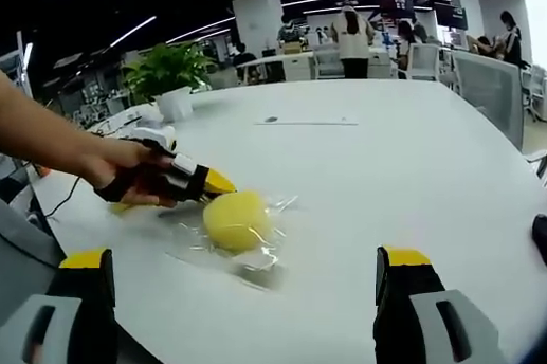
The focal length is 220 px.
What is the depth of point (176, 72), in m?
0.800
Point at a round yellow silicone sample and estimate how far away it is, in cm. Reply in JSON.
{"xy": [237, 221], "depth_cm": 25.1}
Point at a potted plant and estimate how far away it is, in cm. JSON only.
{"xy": [164, 77], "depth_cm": 79.1}
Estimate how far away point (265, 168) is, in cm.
41.6
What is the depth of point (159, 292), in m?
0.212
